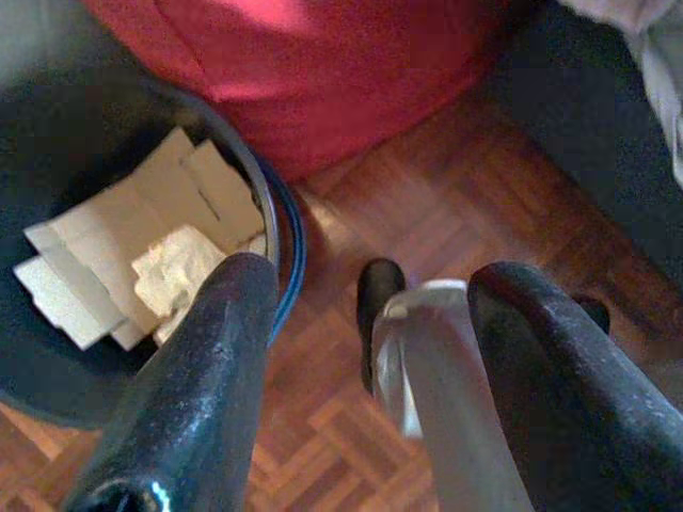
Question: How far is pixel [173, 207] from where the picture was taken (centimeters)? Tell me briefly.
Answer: Pixel [173, 207] is at a depth of 48.4 centimeters.

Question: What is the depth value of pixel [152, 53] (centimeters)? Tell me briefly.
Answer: The depth of pixel [152, 53] is 30.5 centimeters.

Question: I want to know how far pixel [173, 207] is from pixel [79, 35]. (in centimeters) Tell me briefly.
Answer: A string stretched from pixel [173, 207] to pixel [79, 35] would measure 18.6 centimeters.

